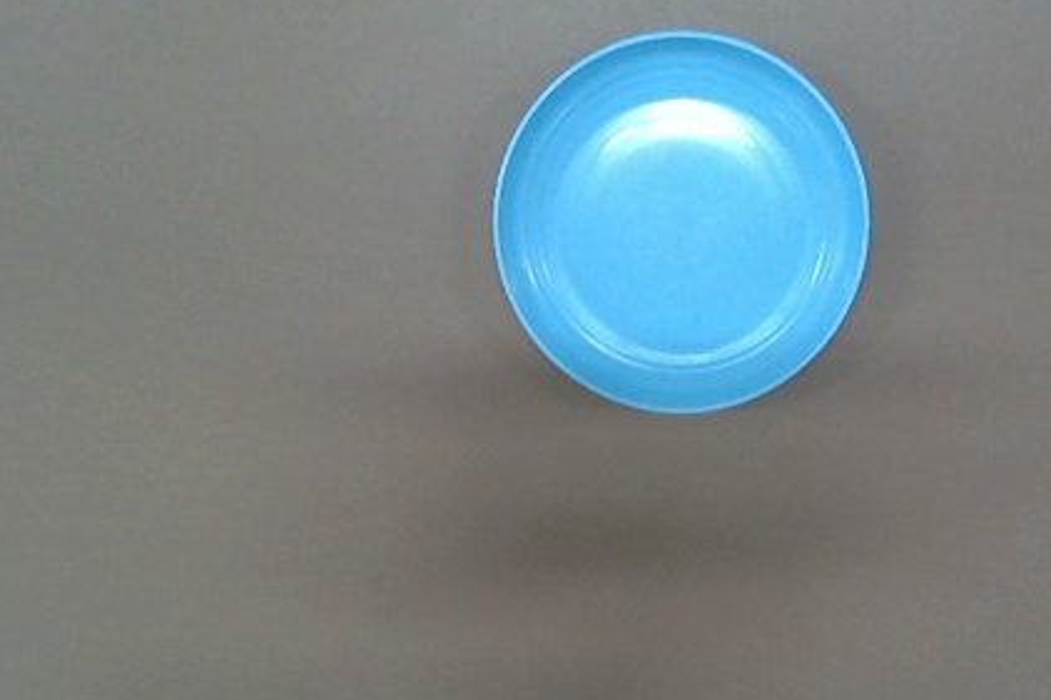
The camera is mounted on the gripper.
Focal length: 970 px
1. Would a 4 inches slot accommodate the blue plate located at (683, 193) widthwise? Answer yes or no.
No.
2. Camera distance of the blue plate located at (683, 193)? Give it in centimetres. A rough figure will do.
52 centimetres.
